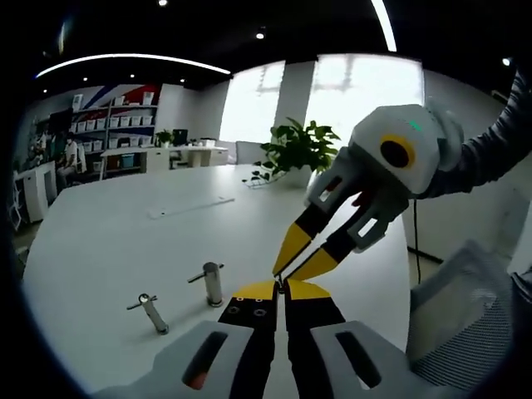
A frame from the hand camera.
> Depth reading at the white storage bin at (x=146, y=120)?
339.8 cm
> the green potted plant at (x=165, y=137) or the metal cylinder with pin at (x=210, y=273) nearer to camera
the metal cylinder with pin
